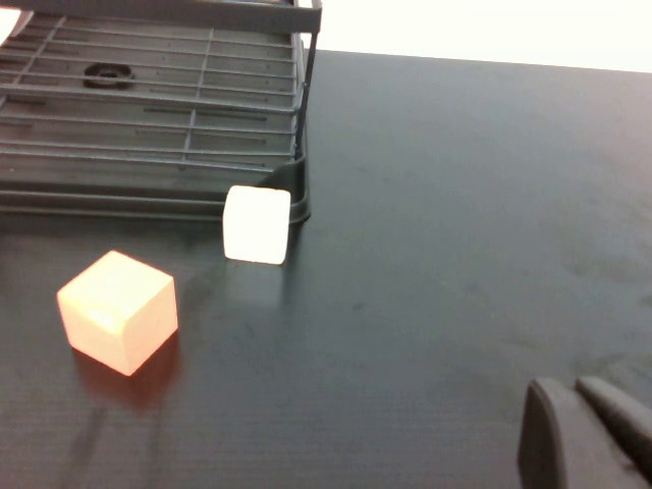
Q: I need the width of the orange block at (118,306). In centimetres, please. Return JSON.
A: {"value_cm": 5.2}
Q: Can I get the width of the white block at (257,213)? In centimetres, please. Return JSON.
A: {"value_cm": 3.6}
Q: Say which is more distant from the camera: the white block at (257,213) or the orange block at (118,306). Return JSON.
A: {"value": "white block"}
